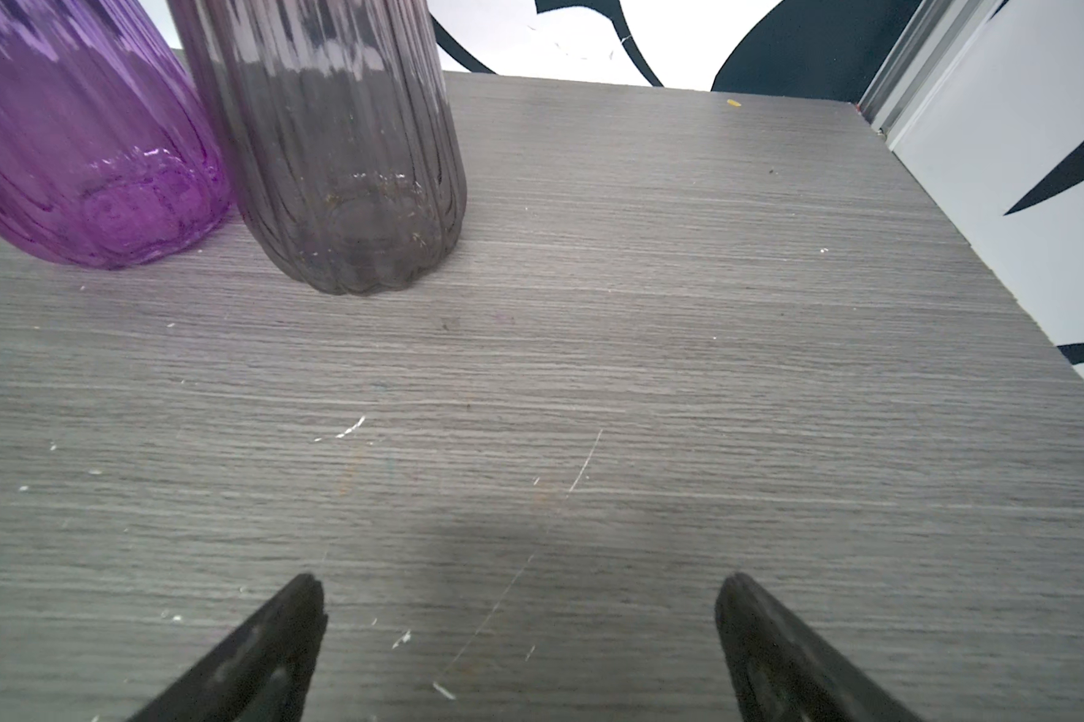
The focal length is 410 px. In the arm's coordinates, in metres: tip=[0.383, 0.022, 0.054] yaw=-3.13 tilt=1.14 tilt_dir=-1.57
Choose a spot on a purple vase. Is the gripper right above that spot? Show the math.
Purple vase: at (94, 179)
Spot straight below the gripper: (516, 624)
Error right in the image ≈ -0.182 m
Error up in the image ≈ 0.148 m
Image right, in the arm's axes = (cos(yaw), sin(yaw)) = (cos(-3.13), sin(-3.13)) = (-1.000, -0.012)
Image up, in the arm's axes = (-sin(yaw), cos(yaw)) = (0.012, -1.000)
Move = error right × image right + error up × image up = -0.182 × (-1.000, -0.012) + 0.148 × (0.012, -1.000) = (0.184, -0.146) m
Goal = tip + move = (0.383, 0.022) + (0.184, -0.146) = (0.567, -0.124) m
Length of the move = √(0.184² + (-0.146)²) = 0.235 m
Lined up (within 0.02 m)? 0.235 ≥ 0.02, so no
